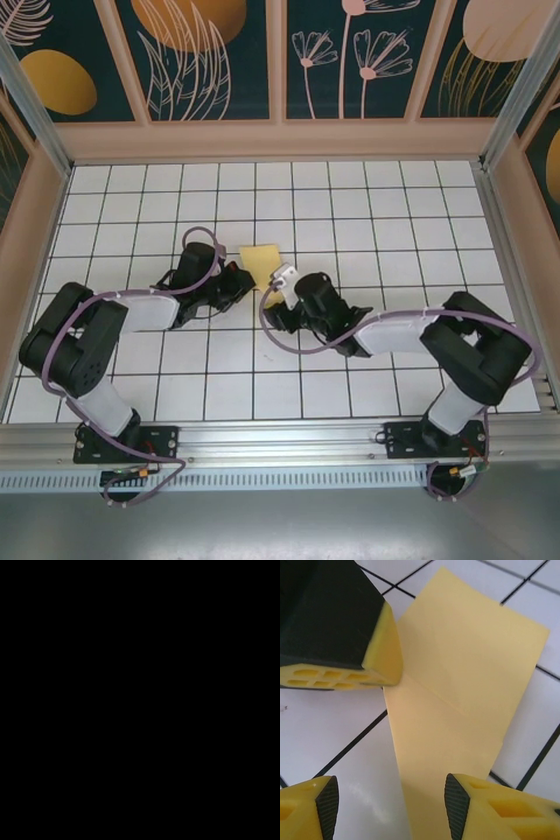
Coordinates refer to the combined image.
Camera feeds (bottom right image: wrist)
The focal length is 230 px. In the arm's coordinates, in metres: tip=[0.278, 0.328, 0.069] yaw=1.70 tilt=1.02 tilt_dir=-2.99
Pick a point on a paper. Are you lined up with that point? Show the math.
Paper: pixel (463, 694)
Going straight down, the gripper lands at: (395, 807)
Offset right in the image: about 0.046 m
Offset up in the image: about 0.063 m
Image right, in the arm's axes = (cos(yaw), sin(yaw)) = (cos(1.70), sin(1.70)) = (-0.129, 0.992)
Image up, in the arm's axes = (-sin(yaw), cos(yaw)) = (-0.992, -0.129)
Move = offset right * image right + offset up * image up = 0.046 * (-0.129, 0.992) + 0.063 * (-0.992, -0.129) = (-0.068, 0.038) m
New position = tip + move = (0.278, 0.328) + (-0.068, 0.038) = (0.210, 0.366) m
Distance to move = sqrt((-0.068)^2 + 0.038^2) = 0.078 m
Lined up (within 0.02 m)? 0.078 >= 0.02, so no
